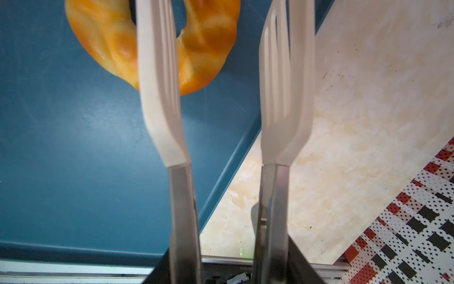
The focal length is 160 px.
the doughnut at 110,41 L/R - left
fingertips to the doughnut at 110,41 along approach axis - 46 mm
